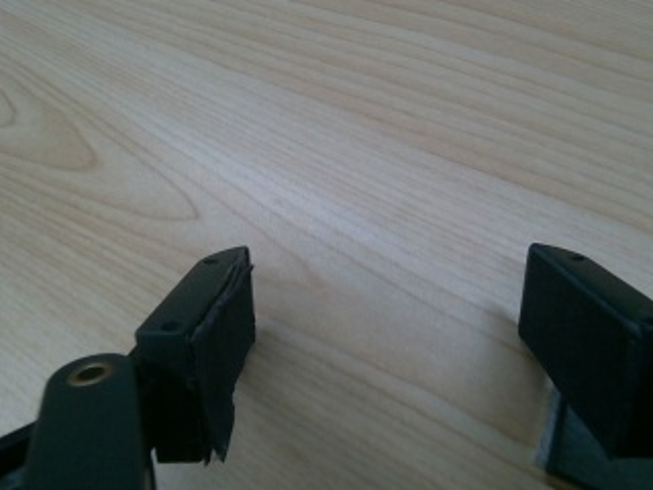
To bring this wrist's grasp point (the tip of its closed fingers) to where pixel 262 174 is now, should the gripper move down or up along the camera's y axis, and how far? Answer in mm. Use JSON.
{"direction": "up", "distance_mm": 28}

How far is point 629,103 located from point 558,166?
0.125 feet

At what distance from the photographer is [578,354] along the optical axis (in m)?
0.074

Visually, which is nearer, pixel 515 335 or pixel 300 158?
pixel 515 335

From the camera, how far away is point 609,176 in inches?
5.22

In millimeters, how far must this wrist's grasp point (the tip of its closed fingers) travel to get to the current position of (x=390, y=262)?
13

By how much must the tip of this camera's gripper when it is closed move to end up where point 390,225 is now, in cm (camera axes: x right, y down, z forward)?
(0.4, -1.2, 1.8)

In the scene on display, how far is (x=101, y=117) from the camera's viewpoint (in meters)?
0.153

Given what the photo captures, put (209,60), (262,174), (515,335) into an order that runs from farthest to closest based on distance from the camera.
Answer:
(209,60), (262,174), (515,335)

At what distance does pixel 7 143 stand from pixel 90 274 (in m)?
0.061

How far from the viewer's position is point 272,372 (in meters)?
0.114

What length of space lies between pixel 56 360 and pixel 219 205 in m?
0.059

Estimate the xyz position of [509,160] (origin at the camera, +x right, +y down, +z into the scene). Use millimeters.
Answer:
(58, -27, 137)

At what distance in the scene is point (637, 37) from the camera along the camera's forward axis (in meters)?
0.158

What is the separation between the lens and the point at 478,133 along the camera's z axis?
0.143 m

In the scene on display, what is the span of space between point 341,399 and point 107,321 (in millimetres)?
66

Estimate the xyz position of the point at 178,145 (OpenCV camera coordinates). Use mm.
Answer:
(-47, -31, 143)

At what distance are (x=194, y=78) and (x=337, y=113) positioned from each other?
0.053 meters

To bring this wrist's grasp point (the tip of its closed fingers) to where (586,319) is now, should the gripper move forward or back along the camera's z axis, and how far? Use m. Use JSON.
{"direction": "back", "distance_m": 0.040}

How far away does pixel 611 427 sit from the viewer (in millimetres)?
67

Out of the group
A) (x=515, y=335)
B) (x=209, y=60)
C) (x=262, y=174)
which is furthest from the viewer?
(x=209, y=60)

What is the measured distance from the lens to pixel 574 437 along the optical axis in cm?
9.1

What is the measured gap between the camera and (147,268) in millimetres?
128

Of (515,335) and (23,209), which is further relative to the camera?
(23,209)

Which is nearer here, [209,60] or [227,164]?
[227,164]

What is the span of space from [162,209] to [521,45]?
0.452ft

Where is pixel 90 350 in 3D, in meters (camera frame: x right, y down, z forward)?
(-0.062, 0.028, 0.120)
